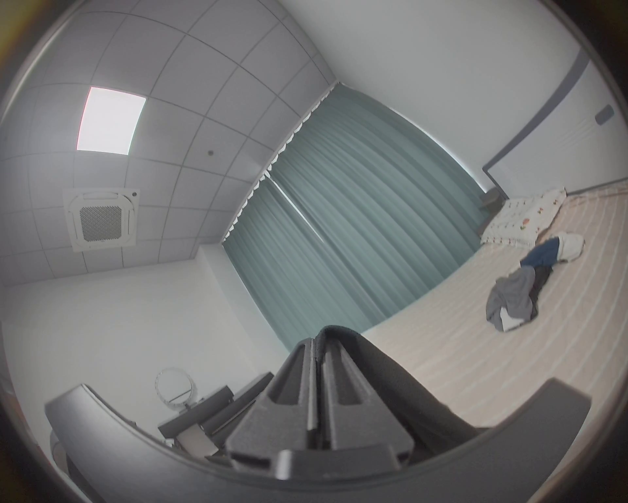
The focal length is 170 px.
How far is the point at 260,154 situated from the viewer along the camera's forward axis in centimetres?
209.0

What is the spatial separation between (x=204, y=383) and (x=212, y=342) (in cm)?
62.9

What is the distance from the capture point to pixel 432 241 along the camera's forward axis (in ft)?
4.814

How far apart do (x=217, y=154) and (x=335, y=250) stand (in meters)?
1.841

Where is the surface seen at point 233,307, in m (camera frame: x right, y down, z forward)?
(-1.259, 0.869, 2.450)

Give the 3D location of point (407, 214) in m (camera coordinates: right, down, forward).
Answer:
(0.953, -0.379, 1.563)

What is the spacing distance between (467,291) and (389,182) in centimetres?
128.2

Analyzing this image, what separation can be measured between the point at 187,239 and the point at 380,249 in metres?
2.882

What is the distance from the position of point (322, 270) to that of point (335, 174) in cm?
117.1

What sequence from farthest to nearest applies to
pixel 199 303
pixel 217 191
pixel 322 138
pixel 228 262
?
pixel 228 262, pixel 199 303, pixel 217 191, pixel 322 138

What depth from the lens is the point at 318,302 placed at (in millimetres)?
2163

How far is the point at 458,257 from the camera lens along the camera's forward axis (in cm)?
135.0

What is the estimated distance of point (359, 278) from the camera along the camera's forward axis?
1867mm

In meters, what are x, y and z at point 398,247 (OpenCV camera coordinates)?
(0.882, -0.049, 1.637)

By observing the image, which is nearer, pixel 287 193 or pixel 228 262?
pixel 287 193

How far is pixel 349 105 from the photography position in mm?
1694

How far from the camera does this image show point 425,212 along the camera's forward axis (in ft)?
4.845

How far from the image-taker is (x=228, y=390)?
1570 millimetres

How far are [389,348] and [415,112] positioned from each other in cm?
202.7

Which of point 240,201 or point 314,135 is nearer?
point 314,135

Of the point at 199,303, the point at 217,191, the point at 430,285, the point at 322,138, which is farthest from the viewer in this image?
the point at 199,303

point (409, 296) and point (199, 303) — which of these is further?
point (199, 303)

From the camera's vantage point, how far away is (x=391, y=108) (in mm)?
1449
